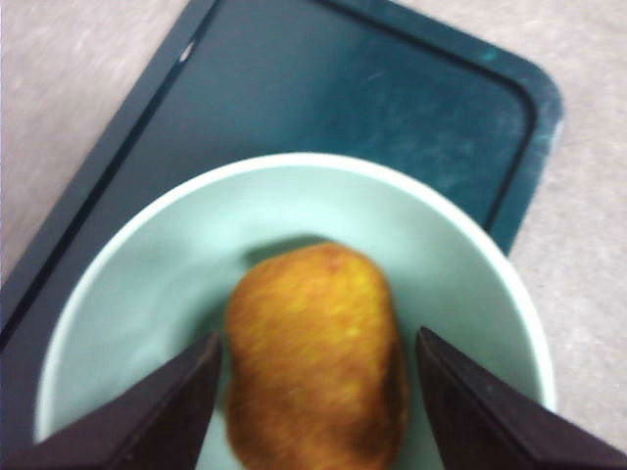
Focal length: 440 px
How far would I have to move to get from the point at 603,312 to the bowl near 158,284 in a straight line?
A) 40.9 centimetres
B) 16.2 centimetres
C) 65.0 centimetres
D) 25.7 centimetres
B)
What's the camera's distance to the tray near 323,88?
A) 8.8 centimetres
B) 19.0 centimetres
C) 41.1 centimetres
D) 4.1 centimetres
B)
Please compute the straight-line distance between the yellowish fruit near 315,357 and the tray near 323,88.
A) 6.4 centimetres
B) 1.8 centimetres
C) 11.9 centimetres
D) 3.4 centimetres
C)
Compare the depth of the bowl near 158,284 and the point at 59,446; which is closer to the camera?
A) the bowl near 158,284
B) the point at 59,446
B)
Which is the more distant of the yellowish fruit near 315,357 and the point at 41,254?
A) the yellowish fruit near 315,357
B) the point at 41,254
B)
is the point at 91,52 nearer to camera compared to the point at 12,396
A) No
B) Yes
A)
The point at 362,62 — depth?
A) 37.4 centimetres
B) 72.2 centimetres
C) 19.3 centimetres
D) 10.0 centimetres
C)
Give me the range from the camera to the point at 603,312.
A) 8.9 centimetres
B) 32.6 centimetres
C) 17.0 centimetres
C)
